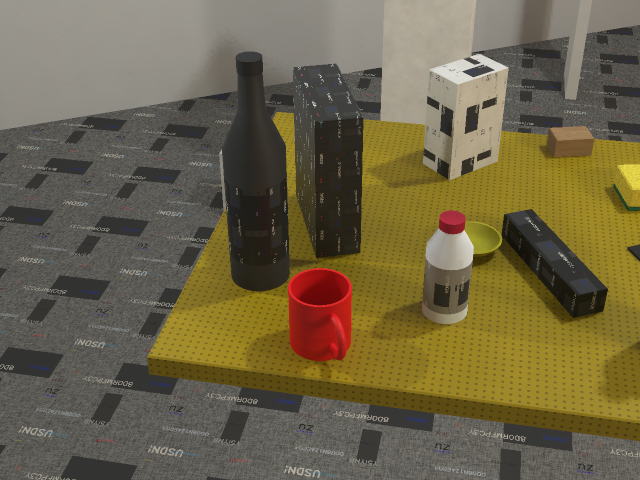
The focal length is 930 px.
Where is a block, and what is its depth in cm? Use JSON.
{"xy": [570, 141], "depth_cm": 144.1}
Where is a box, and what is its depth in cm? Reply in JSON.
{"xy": [464, 115], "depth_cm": 135.0}
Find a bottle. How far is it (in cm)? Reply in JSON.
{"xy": [447, 270], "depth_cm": 107.8}
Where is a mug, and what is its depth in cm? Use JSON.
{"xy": [320, 322], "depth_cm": 103.7}
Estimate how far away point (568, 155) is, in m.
1.455
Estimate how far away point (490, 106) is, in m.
1.374
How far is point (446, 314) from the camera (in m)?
1.115
